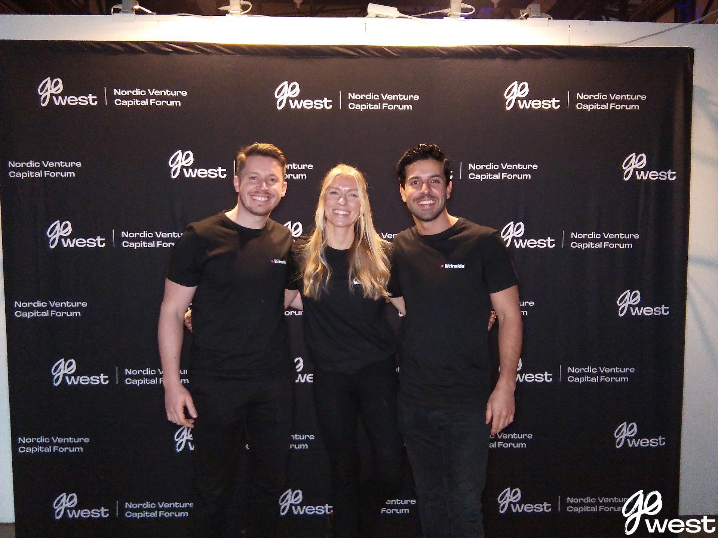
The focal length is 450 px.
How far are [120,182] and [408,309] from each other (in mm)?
1758

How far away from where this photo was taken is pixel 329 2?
4449 millimetres

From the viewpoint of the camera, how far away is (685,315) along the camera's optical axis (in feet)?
8.41

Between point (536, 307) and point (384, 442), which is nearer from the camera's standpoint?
point (384, 442)

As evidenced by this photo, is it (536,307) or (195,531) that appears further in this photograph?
(536,307)

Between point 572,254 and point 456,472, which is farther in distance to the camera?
point 572,254

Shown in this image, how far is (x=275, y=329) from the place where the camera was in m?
1.98

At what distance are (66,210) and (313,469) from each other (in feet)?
6.61

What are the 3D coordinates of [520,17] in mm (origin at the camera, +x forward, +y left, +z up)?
(2631, -943, 1469)

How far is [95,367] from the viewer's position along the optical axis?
8.32ft

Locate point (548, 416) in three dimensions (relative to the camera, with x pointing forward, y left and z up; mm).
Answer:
(2605, -1098, -851)

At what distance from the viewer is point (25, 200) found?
247 cm

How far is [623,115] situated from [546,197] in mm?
632

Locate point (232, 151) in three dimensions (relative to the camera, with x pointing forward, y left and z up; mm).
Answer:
(2514, 705, 654)

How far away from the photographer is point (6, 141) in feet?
8.03

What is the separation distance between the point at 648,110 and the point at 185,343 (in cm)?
295

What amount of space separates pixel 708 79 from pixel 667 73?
0.89 ft

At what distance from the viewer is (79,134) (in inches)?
97.5

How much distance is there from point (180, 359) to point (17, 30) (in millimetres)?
2014

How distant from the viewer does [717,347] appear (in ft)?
8.71

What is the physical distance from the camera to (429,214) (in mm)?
1903
